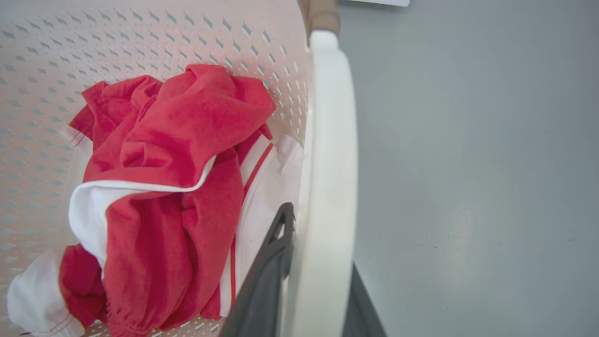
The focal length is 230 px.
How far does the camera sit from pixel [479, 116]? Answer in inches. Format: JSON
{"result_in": 9.5}
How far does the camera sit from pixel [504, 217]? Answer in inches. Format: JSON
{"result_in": 9.0}
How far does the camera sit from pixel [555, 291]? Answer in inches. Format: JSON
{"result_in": 8.5}
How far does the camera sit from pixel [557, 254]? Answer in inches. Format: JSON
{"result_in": 8.8}
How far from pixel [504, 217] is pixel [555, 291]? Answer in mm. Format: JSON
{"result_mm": 89}
